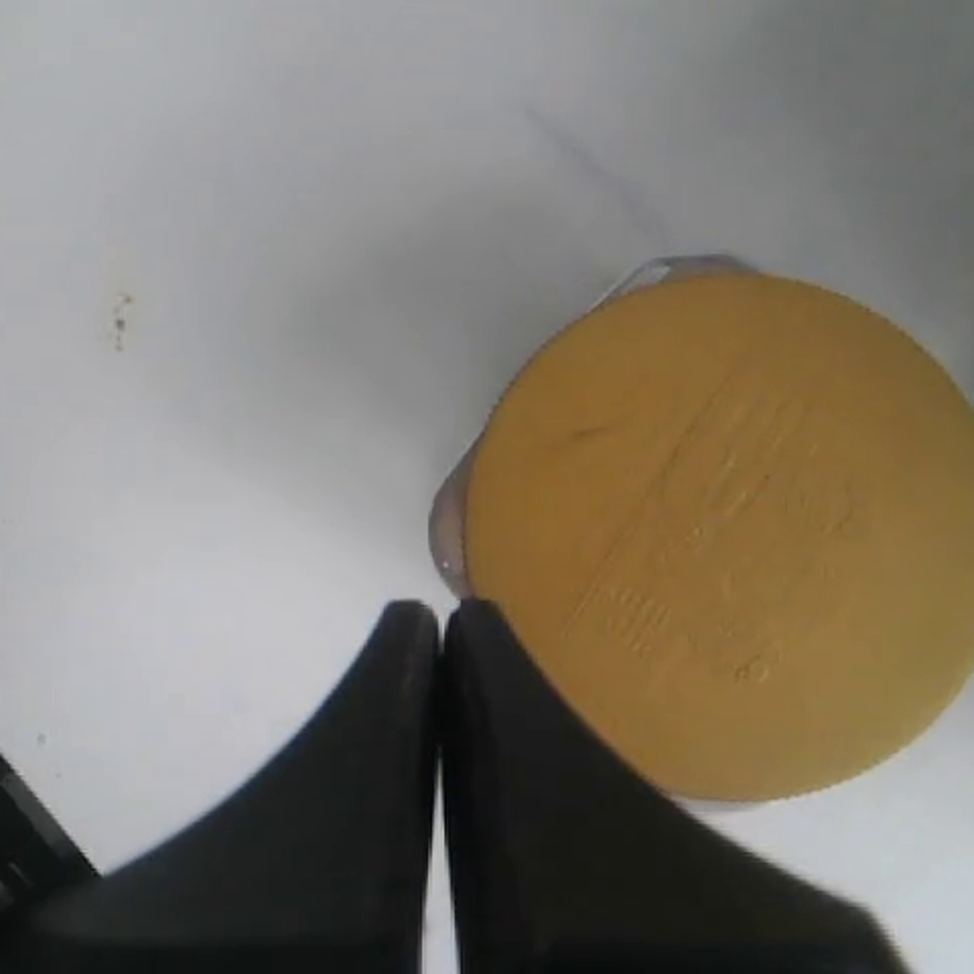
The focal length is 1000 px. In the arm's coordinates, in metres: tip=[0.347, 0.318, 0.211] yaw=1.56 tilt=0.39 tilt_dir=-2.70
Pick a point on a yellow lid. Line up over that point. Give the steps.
Yellow lid: at (731, 534)
Where the gripper would land: (533, 543)
Error right in the picture ≈ 0.043 m
Error up in the picture ≈ 0.018 m
Picture right, in the arm's axes = (cos(yaw), sin(yaw)) = (cos(1.56), sin(1.56)) = (0.011, 1.000)
Picture up, in the arm's axes = (-sin(yaw), cos(yaw)) = (-1.000, 0.011)
Move = error right × picture right + error up × picture up = 0.043 × (0.011, 1.000) + 0.018 × (-1.000, 0.011) = (-0.018, 0.043) m
Goal = tip + move = (0.347, 0.318) + (-0.018, 0.043) = (0.329, 0.361) m
Length of the move = √((-0.018)² + 0.043²) = 0.047 m
Lined up to begin with (within 0.02 m)? 0.047 ≥ 0.02, so no
